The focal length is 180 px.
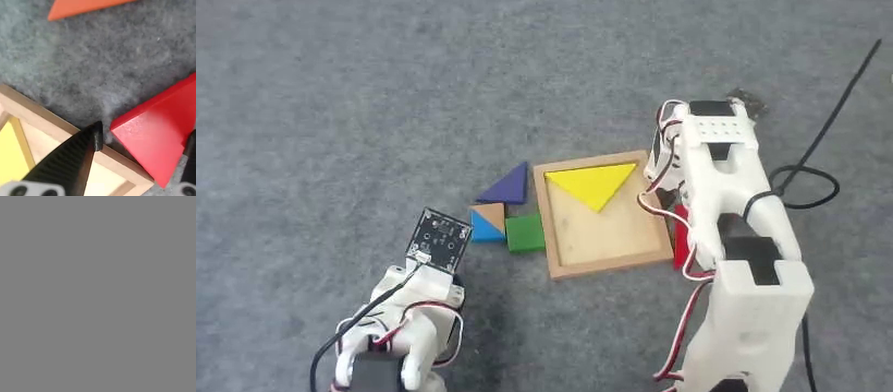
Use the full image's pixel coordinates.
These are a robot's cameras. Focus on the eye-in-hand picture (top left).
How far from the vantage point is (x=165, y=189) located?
0.152m

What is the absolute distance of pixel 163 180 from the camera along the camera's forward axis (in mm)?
131

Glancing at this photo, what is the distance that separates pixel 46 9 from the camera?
0.316 ft

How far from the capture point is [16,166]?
0.134 metres

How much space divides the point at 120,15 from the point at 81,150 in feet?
0.240

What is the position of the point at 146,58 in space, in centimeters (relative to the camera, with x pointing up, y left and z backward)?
(2.3, -2.8, -10.4)

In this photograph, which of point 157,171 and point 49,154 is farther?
point 157,171

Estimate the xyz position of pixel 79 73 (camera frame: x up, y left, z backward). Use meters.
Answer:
(0.015, 0.011, -0.113)

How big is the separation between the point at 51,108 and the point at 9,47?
0.147 ft

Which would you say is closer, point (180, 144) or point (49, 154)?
point (49, 154)

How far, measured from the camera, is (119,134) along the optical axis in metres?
0.115

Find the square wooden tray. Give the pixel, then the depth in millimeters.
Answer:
(33,114), 112 millimeters

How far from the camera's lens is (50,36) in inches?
4.06

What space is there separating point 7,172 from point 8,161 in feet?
0.039

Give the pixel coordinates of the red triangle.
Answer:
[163,130]

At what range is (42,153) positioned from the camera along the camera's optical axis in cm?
13.8

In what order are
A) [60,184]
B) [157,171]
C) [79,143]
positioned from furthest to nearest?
1. [157,171]
2. [79,143]
3. [60,184]

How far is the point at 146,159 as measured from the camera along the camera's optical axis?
0.123 m

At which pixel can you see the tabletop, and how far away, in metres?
(114, 61), 0.107 metres

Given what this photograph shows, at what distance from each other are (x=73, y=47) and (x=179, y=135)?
8.2 cm
